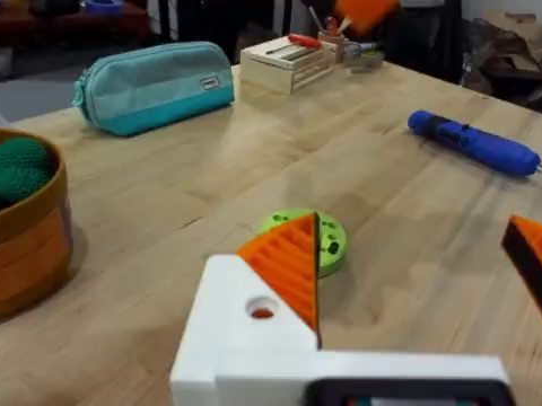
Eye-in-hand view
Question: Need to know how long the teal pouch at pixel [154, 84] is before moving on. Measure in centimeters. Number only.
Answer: 22.8

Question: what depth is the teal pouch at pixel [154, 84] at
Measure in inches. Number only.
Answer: 21.7

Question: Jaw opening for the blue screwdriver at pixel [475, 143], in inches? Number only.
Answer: 1.8

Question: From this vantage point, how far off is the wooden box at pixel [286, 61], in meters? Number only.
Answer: 0.736

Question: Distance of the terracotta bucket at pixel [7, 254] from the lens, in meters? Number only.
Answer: 0.262

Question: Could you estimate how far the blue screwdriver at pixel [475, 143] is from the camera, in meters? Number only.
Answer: 0.622

